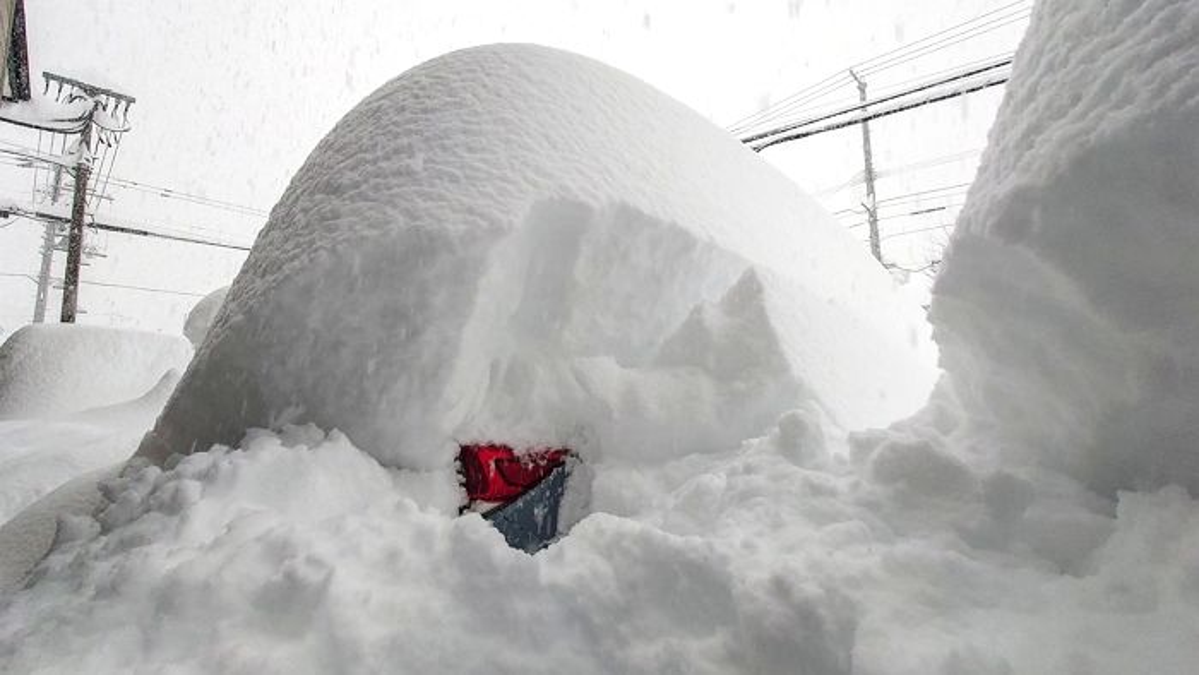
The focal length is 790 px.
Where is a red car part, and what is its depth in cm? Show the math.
Location: (504, 470)
Endpoints: (463, 475), (566, 459)
Span in pixels = √((566 - 463)² + (475 - 459)²) = 104 px
Actual span ≈ 26.0 cm
Distance = focal length · actual span / span in pixels = 790 · 26.0 / 104 = 197.5 cm
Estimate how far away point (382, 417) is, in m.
1.861
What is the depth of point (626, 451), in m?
2.041
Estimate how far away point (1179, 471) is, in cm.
120.7
